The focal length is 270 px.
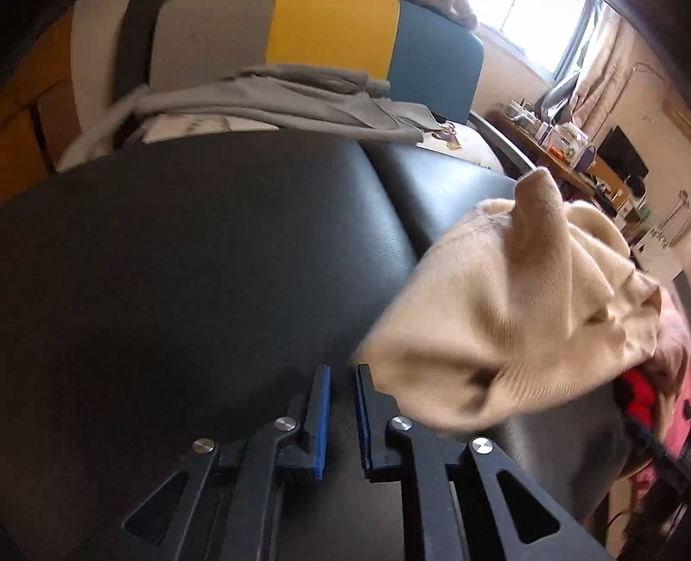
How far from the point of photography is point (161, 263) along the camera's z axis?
0.186 m

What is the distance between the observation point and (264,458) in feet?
0.206

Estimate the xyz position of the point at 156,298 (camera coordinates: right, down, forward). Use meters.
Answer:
(-0.142, -0.001, 0.170)

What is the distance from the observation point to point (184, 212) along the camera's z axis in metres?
0.217

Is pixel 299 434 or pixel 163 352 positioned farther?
pixel 163 352

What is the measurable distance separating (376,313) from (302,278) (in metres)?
0.063

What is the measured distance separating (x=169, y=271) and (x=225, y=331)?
0.077 m

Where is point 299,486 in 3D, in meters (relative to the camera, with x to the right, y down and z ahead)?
(-0.023, 0.106, 0.123)

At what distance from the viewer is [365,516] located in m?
0.117

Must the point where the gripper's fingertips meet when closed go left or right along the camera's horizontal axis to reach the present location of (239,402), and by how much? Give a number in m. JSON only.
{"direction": "left", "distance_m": 0.060}

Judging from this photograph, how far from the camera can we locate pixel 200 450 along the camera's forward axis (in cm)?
6.4

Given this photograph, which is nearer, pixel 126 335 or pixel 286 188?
pixel 126 335

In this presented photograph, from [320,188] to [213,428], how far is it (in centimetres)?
24.4

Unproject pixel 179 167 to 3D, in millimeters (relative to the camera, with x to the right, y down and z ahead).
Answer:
(-198, -165, 253)

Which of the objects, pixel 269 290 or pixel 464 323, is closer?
pixel 464 323

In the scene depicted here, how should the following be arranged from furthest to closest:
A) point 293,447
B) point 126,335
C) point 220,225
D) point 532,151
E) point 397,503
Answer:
1. point 532,151
2. point 220,225
3. point 126,335
4. point 397,503
5. point 293,447

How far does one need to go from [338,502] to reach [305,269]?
17.0 cm

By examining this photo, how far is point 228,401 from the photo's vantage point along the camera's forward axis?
143mm

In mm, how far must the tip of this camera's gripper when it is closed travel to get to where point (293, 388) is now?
41

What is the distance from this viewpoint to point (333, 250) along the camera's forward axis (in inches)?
8.83

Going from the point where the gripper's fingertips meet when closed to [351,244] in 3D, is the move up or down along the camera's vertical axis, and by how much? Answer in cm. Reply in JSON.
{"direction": "up", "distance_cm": 8.4}

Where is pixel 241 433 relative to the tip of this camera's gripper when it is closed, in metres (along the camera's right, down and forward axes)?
(-0.057, 0.042, 0.003)

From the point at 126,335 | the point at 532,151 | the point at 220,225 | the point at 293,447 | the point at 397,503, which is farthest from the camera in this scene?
the point at 532,151

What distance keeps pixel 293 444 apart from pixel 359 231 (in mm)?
201

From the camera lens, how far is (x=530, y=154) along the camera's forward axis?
83.3 cm

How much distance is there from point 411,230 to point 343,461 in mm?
214

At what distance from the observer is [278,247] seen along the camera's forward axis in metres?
0.217
